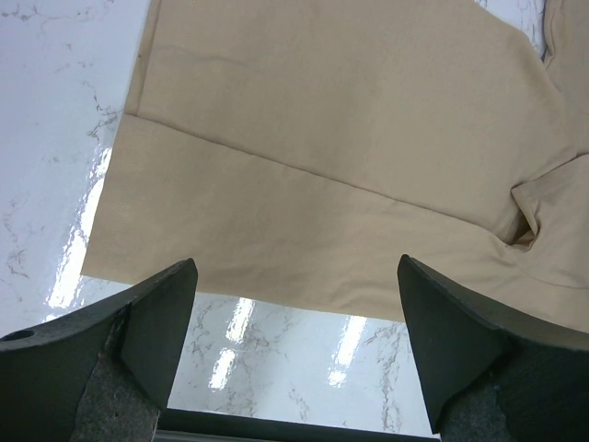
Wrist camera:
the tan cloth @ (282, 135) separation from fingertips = 182 mm
